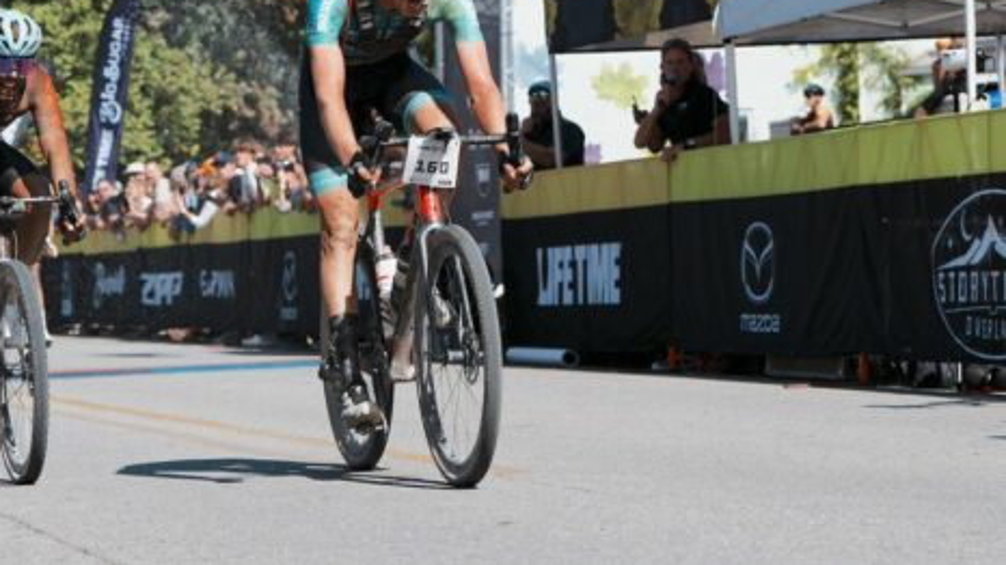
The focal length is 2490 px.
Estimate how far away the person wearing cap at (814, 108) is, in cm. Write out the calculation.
Edge pixels: (813, 83), (813, 132)
Physical size ≈ 35.7 cm
Size in pixels = 132 − 83 = 49 px
Depth = focal length × physical size / size in pixels = 2490 × 35.7 / 49 = 1814.1 cm
